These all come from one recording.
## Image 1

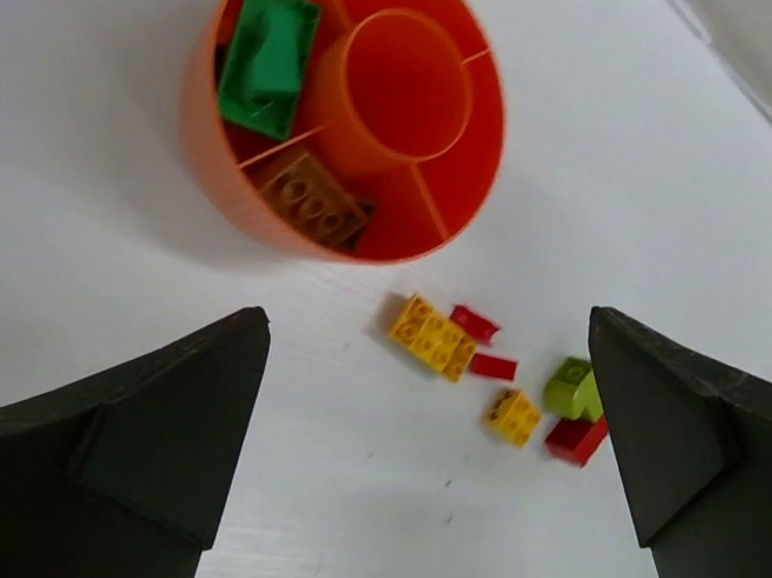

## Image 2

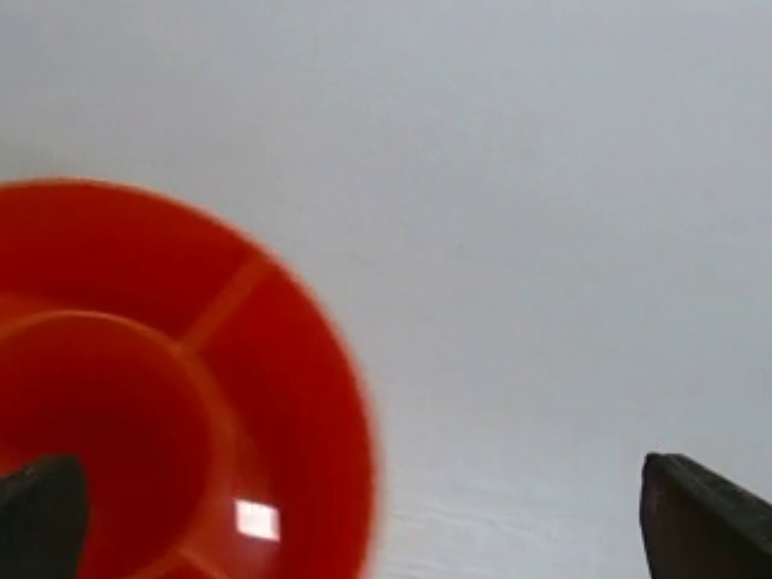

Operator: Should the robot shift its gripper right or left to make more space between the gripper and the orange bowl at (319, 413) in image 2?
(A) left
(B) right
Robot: B
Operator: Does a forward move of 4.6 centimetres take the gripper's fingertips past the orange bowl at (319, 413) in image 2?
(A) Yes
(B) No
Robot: B
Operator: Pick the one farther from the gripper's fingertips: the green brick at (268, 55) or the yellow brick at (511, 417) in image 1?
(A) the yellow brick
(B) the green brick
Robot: A
